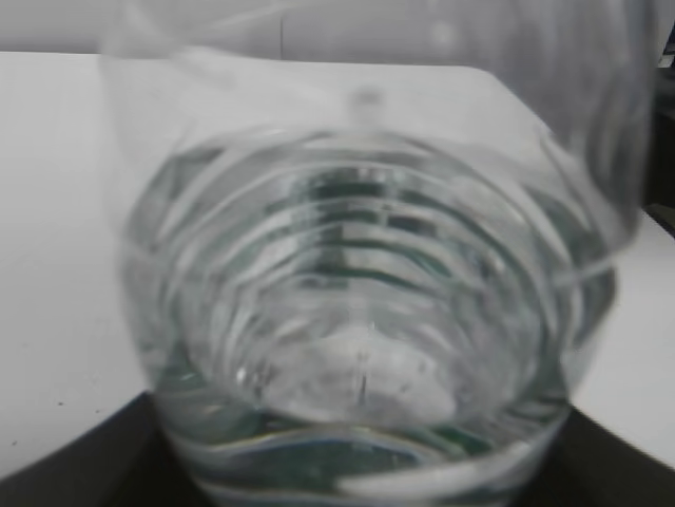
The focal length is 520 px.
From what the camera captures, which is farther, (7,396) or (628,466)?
(7,396)

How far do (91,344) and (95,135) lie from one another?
19.1 cm

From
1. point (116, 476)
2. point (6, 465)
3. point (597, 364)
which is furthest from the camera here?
point (597, 364)

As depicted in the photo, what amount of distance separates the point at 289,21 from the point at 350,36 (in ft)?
0.203

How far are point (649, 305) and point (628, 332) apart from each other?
0.074 feet

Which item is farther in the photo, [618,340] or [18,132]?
[18,132]

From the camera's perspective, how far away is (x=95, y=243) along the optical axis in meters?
0.234

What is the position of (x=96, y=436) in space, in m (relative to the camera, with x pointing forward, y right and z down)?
(0.078, -0.036, 0.030)

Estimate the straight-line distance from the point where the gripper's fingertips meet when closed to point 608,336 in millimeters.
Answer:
138

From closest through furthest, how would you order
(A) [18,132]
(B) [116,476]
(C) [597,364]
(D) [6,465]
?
1. (B) [116,476]
2. (D) [6,465]
3. (C) [597,364]
4. (A) [18,132]

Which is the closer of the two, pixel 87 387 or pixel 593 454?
pixel 593 454

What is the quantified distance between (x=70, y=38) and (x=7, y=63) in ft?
0.292

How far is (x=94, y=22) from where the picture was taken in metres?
0.508

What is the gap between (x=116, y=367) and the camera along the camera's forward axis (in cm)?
17.5

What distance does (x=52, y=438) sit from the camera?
15.1 centimetres

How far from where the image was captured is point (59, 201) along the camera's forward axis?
262 mm

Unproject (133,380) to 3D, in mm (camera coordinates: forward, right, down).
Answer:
(171, -67, 47)

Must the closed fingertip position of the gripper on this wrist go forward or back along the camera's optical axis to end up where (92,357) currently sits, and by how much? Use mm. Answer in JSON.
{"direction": "forward", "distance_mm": 58}

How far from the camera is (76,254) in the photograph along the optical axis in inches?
8.91

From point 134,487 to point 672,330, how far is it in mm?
212

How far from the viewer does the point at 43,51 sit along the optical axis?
51.2 centimetres

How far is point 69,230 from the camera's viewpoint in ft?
0.788

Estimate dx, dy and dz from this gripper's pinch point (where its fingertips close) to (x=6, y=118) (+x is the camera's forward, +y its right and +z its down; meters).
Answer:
(0.223, -0.219, -0.109)

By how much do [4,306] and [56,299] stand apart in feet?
0.057

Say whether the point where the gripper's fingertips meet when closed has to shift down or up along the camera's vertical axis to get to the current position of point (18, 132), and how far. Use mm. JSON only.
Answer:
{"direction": "up", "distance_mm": 96}

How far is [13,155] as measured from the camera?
29.9 centimetres

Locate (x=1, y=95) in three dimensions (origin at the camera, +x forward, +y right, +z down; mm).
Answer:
(377, -242, -101)
